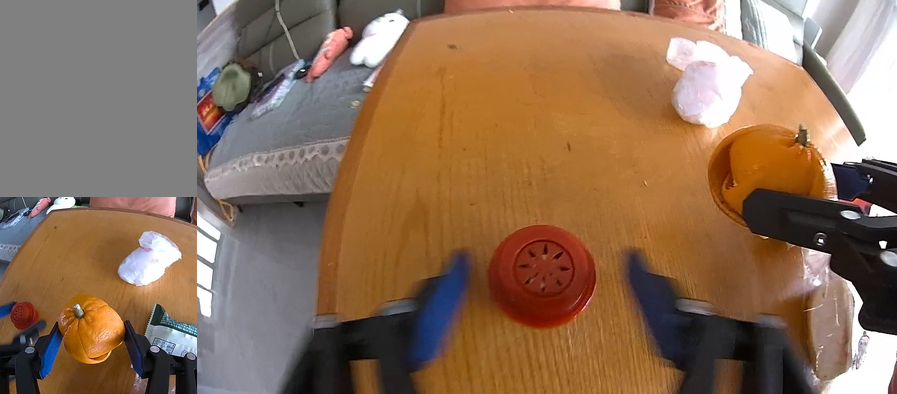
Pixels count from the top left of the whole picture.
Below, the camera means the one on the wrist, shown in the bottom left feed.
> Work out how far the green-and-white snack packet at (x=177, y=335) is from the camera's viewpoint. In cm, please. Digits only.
11.4
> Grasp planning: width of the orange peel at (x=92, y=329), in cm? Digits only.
5.2
